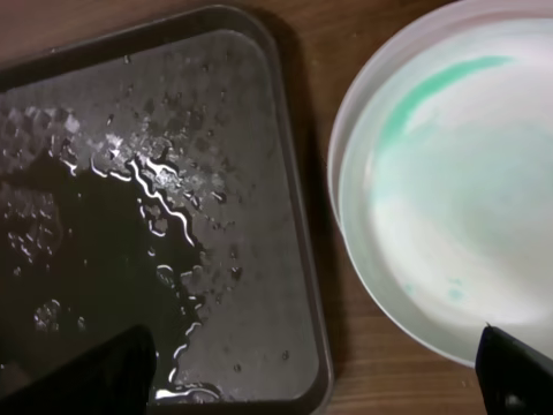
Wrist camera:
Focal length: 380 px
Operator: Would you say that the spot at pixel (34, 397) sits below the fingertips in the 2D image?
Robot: Yes.
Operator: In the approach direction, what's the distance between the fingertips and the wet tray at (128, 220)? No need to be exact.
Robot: About 18 cm along the axis.
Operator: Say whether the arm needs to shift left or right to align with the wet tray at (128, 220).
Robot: Pretty sure it's left.
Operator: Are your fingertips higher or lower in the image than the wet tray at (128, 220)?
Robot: The fingertips are lower in the image.
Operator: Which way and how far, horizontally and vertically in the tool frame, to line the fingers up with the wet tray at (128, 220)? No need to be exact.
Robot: It's 15 cm left and 6 cm down in the gripper's frame.
